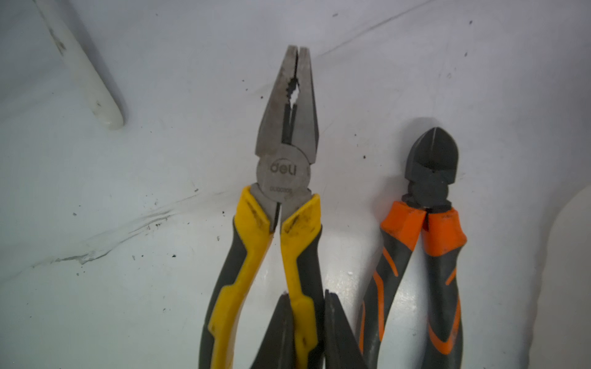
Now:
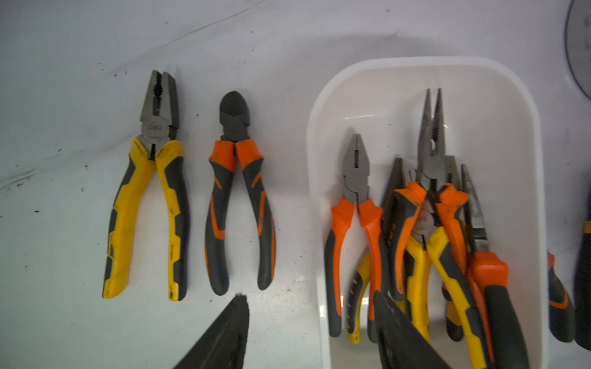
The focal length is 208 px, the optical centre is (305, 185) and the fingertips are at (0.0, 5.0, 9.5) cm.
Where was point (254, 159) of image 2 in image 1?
[457, 245]
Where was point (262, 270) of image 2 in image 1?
out of view
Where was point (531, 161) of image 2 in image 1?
out of view
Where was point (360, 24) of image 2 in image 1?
out of view
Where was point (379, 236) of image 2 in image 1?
out of view
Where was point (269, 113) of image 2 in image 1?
[477, 160]
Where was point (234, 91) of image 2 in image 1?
[437, 128]
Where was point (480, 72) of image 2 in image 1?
out of view
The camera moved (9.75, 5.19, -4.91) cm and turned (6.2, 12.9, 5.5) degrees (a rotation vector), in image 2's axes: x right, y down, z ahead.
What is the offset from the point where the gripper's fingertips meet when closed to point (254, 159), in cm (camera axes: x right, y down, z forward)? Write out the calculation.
In image 1: (457, 245)
Lens distortion: small
Without the rotation = (457, 245) rotated by (-6.2, -12.9, -5.5) degrees = (403, 249)
Disparity in x = 403 - 254 = 149 px
Pixels from centre = 403 - 305 = 98 px
Depth = (focal length * move right - pixels from centre * move ahead) / disparity = (208 * 9.75 - 98 * (-4.91)) / 149 = (2028 - (-481.18)) / 149 = 2509.18 / 149 = 16.8 cm
Right of the camera = (x - centre x) * depth / focal length = (254 - 305) * 16.8 / 208 = -4.1 cm
Down from the camera = (y - centre y) * depth / focal length = (159 - 185) * 16.8 / 208 = -2.1 cm
From the fingertips = (right, down, depth) - fingertips = (-4.1, -2.1, 16.8) - (0.0, 5.0, 9.5) = (-4.1, -7.1, 7.3) cm
Between the fingers? no
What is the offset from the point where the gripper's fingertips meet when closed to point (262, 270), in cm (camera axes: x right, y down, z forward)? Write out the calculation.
In image 1: out of view, so can't triangulate
Estimated depth ≈ 16.9 cm
Right of the camera ≈ -3.5 cm
Down from the camera ≈ 6.6 cm
From the fingertips = (right, down, depth) - fingertips = (-3.5, 6.6, 16.9) - (0.0, 5.0, 9.5) = (-3.5, 1.6, 7.4) cm
Between the fingers? no
